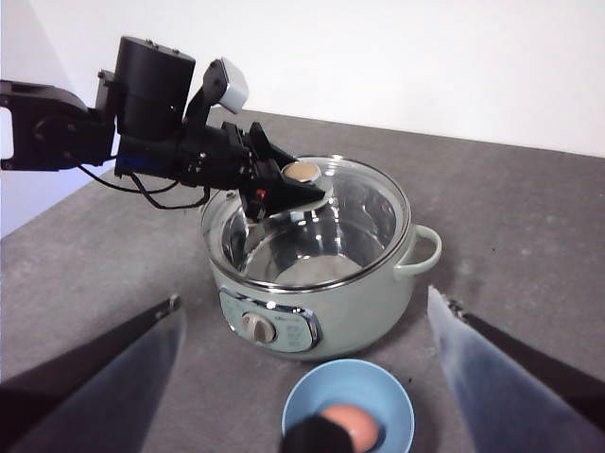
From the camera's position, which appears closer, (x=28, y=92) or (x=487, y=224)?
(x=28, y=92)

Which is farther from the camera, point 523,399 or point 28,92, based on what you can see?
point 28,92

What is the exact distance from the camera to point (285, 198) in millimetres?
442

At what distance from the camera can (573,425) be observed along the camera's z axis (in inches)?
2.94

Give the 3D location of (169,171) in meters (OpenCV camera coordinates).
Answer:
(-0.124, -0.048, 0.377)

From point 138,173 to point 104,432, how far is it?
1.043 ft

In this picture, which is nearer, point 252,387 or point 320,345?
point 320,345

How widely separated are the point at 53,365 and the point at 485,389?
0.095 meters

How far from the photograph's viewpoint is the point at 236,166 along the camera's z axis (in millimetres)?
401

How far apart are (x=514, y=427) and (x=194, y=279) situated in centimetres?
58.3

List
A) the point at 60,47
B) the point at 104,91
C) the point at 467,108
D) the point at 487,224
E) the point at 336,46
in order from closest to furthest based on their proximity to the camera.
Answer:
1. the point at 104,91
2. the point at 487,224
3. the point at 467,108
4. the point at 336,46
5. the point at 60,47

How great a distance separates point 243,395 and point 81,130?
1.045 feet

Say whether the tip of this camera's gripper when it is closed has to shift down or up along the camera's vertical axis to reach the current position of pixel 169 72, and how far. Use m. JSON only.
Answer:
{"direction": "up", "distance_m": 0.147}

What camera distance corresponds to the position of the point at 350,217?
1.781 ft

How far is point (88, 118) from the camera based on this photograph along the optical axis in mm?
333

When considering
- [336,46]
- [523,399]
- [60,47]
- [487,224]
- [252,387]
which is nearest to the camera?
[523,399]

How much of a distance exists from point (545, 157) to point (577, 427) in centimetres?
75.5

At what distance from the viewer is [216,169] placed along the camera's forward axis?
392mm

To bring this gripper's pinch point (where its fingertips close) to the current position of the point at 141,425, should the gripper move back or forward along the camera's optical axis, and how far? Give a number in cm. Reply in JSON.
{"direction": "back", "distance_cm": 3.0}

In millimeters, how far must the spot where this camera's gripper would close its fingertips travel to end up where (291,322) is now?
289

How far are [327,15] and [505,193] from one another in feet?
1.512

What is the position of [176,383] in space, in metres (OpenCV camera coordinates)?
(-0.157, 0.186, 0.502)

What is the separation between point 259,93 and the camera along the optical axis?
1009mm

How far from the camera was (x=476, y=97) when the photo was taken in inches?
29.94

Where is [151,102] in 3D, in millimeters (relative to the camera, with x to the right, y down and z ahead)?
(-127, -99, 343)

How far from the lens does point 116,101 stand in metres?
0.342

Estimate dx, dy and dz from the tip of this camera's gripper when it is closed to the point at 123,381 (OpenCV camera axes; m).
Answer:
(-0.041, 0.009, -0.040)
